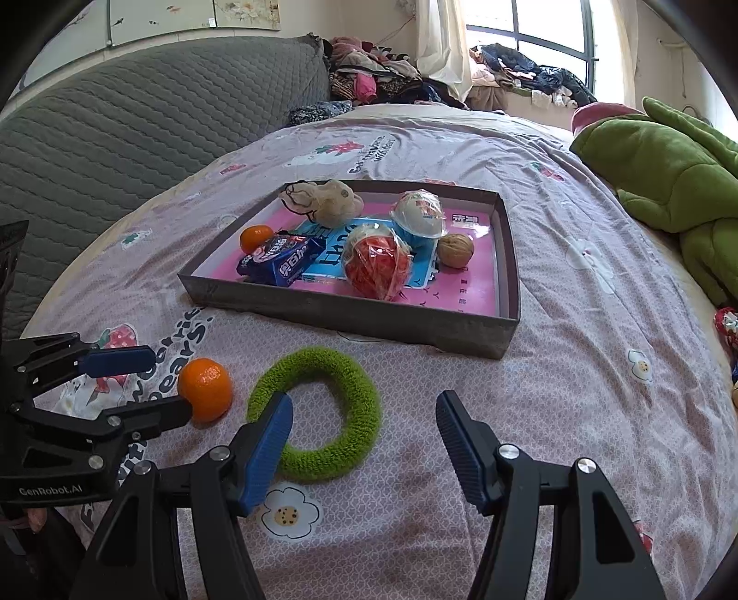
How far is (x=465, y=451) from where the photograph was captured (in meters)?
0.081

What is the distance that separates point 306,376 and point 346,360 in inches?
1.11

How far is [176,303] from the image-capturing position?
252 mm

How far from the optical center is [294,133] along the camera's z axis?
29.18 inches

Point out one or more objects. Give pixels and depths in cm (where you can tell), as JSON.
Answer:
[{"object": "walnut", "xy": [455, 249], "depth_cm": 22.3}, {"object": "grey quilted cushion", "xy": [115, 157]}, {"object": "shallow grey box", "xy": [350, 319], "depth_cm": 19.5}, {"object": "green ring", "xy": [332, 365]}, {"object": "mandarin", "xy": [205, 390], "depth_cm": 14.6}]

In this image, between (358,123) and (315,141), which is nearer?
(315,141)

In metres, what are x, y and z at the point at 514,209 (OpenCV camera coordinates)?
(0.200, -0.154, 0.324)

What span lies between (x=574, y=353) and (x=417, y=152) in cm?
49.7

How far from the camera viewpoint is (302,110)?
1.065m

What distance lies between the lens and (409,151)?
0.503 meters

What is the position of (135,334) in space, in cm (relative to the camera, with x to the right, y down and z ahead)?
(-24.0, 1.2, 22.3)

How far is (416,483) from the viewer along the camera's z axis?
0.127 metres

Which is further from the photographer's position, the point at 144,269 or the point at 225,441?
the point at 144,269

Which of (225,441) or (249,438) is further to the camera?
(225,441)

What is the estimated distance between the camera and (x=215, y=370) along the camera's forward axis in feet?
0.520

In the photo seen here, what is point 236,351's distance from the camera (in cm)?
19.8

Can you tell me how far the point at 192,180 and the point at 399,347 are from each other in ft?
2.489

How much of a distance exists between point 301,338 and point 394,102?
1890 millimetres
